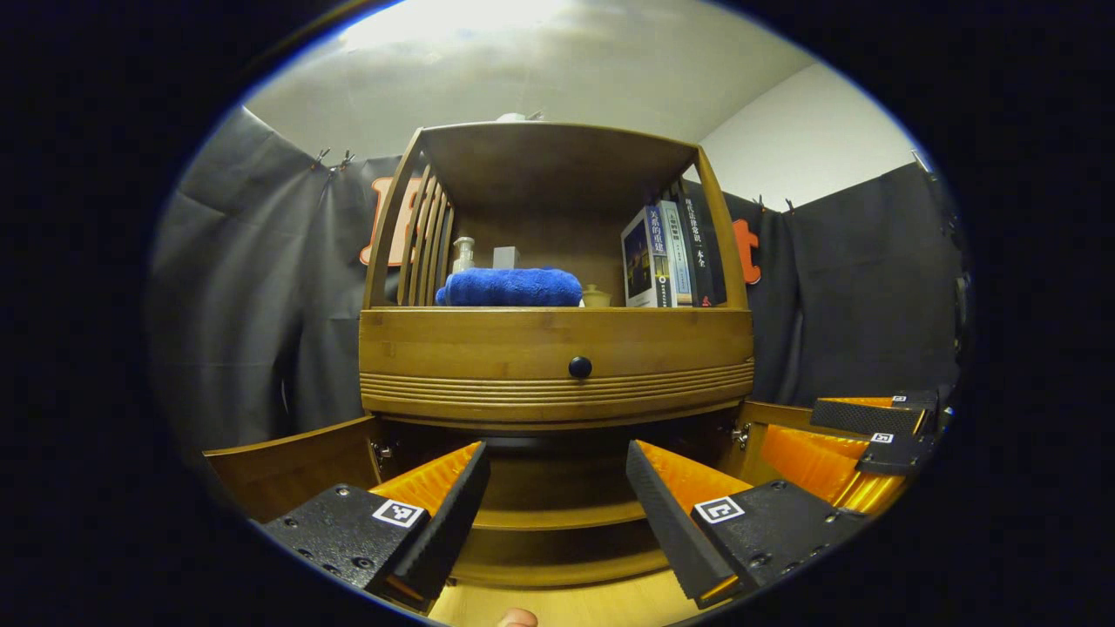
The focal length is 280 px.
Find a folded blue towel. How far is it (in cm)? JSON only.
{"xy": [509, 286], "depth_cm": 33.5}
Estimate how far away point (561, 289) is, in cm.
34.5
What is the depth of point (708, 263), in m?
0.436
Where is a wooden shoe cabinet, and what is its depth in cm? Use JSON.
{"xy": [557, 348], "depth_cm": 30.0}
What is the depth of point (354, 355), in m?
0.575
